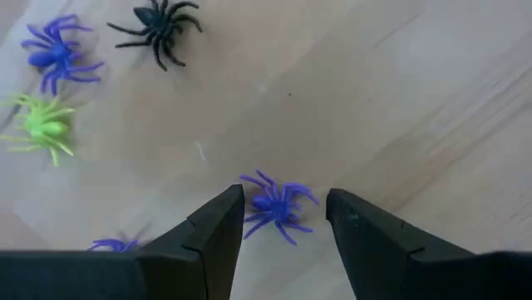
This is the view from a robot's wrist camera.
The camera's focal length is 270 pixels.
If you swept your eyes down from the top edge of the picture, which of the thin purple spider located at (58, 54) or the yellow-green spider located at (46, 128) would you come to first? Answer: The thin purple spider
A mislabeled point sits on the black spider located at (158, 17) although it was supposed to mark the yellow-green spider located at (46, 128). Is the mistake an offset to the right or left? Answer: Right
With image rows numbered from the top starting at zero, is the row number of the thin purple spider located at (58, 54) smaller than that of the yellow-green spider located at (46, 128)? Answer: Yes
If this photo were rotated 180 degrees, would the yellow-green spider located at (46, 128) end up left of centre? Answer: No
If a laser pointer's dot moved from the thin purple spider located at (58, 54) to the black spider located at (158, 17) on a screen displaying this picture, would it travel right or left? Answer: Right
